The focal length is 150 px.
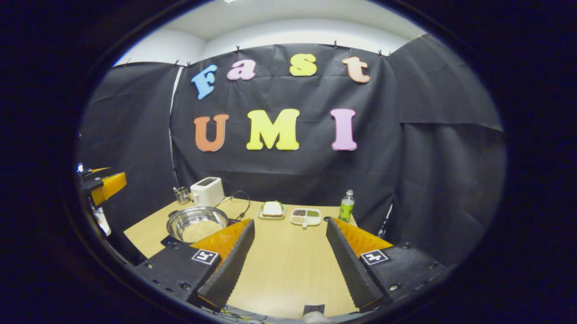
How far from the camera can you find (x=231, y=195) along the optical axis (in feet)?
3.348

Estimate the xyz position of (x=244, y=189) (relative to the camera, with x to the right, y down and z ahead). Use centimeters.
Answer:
(-34.3, 20.4, 104.2)

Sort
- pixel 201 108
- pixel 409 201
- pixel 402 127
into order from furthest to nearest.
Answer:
1. pixel 201 108
2. pixel 402 127
3. pixel 409 201

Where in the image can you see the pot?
(197, 223)

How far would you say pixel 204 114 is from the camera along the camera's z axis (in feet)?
3.015

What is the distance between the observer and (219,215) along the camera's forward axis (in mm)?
577

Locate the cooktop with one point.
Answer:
(169, 242)

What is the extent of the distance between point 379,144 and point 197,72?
5.370 ft

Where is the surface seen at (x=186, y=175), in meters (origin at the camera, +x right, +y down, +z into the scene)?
(-0.880, 0.097, 1.016)

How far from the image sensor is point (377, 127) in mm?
799

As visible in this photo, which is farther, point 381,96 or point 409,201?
point 381,96

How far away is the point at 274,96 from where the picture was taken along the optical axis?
903 millimetres

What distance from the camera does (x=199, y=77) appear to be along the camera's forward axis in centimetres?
85.9

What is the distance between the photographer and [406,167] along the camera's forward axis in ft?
2.295

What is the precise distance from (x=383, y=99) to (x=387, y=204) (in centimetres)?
85.2

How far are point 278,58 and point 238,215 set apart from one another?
1276mm

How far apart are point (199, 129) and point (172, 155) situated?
0.407 meters

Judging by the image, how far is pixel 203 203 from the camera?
0.709 meters

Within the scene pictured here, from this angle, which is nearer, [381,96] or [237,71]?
[381,96]
